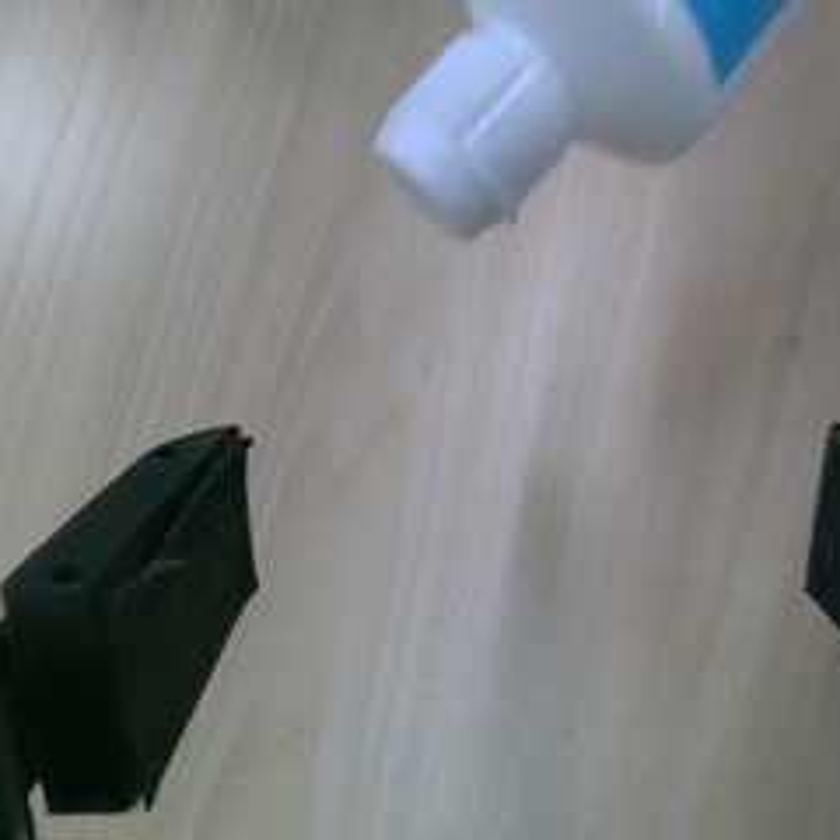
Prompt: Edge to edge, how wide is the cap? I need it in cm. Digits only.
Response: 2.0

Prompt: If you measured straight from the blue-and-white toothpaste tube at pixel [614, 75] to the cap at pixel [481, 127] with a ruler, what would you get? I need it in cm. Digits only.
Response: 1.4

